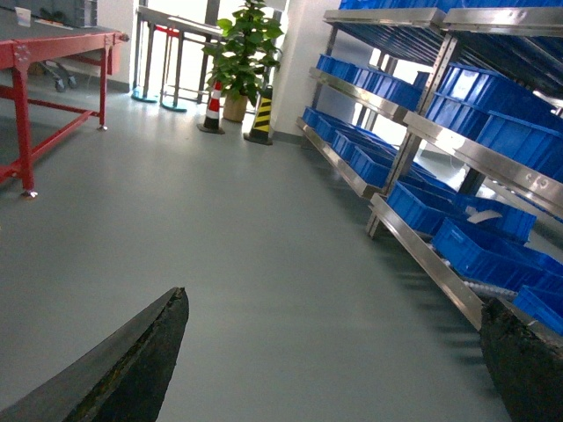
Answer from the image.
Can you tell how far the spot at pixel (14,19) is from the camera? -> Approx. 208 centimeters.
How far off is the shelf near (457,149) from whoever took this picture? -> Approx. 169 centimeters.
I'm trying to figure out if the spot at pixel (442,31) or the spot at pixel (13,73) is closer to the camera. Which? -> The spot at pixel (13,73).
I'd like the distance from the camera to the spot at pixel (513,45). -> Approx. 172 centimeters.
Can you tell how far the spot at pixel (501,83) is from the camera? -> Approx. 163 centimeters.
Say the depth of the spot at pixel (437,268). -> Approx. 175 centimeters.
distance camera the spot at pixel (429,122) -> Approx. 192 centimeters.
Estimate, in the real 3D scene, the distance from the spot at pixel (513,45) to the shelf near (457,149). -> Approx. 60 centimeters.
